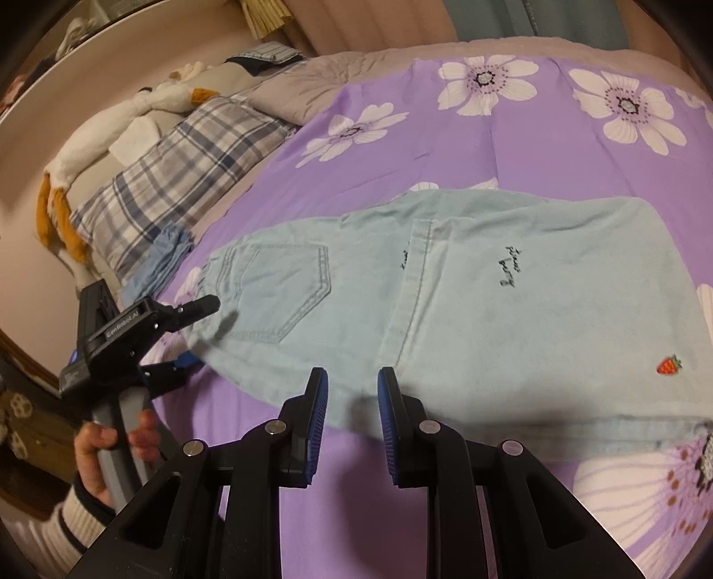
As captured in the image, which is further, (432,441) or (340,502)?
(340,502)

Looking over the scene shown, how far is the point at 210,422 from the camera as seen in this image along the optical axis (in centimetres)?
20.4

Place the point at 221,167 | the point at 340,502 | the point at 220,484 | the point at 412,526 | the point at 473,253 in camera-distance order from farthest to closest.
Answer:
1. the point at 221,167
2. the point at 473,253
3. the point at 340,502
4. the point at 412,526
5. the point at 220,484

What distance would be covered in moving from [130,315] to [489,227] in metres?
0.284

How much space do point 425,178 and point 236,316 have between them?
25.4 centimetres

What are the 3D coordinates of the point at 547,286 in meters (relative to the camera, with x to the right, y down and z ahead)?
(0.123, -0.012, 0.146)

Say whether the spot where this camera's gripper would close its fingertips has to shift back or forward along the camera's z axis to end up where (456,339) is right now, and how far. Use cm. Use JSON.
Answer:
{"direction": "forward", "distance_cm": 3.0}

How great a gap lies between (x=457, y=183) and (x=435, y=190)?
2.23 inches

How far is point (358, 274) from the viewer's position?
221mm

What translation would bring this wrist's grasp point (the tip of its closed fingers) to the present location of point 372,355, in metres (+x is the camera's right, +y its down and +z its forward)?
(0.010, -0.004, 0.050)

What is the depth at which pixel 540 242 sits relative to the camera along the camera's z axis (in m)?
0.162

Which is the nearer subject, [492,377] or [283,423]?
[283,423]

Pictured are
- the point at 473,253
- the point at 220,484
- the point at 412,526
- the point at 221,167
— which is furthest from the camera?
the point at 221,167

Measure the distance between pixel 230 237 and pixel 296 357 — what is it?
327 millimetres

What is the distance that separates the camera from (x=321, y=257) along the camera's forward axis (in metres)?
0.232

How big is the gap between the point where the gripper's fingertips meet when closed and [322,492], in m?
0.078

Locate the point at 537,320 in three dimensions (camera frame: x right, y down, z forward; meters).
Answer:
(0.109, 0.009, 0.140)

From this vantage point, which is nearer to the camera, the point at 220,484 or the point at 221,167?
the point at 220,484

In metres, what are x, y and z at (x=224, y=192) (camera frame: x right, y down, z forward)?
(-0.369, -0.317, 0.663)

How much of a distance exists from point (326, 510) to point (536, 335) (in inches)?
6.28

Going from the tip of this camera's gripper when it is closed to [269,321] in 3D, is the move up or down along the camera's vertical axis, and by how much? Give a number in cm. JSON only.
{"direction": "up", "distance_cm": 2.3}

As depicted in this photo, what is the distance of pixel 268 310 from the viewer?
0.227 m

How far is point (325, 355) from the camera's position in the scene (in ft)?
0.631

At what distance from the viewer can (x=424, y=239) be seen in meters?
0.213

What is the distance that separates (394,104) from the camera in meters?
0.513

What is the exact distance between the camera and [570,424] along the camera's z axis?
0.325 ft

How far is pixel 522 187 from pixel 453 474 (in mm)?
261
